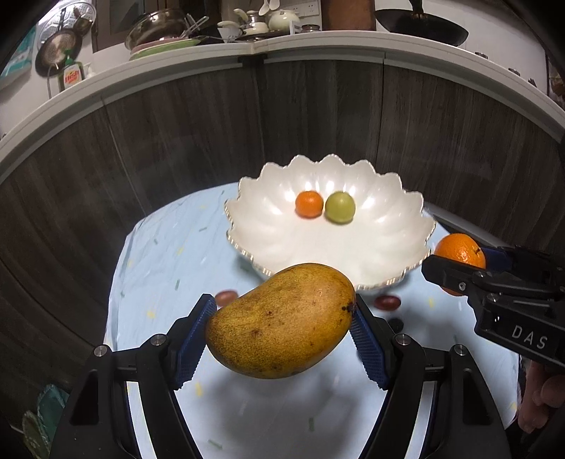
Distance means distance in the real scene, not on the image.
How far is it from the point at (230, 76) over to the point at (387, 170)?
0.489 m
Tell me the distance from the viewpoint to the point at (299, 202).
0.335 m
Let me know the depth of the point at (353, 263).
0.276 m
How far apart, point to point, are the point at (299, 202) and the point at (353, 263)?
0.126 m
